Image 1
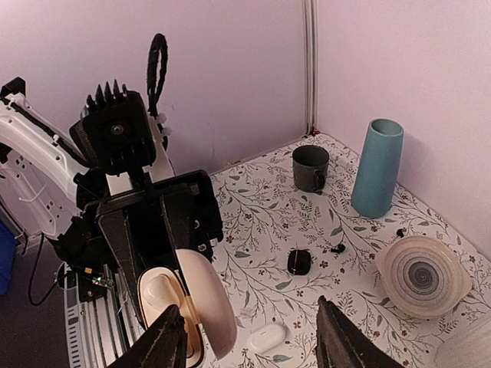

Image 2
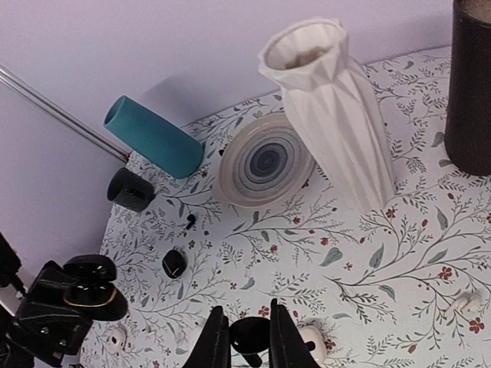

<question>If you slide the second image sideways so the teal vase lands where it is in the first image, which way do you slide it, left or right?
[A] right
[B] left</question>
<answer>[A] right</answer>
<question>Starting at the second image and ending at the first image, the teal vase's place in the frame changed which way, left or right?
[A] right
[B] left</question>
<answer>[A] right</answer>
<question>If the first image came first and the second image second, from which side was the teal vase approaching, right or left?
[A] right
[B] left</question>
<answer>[A] right</answer>
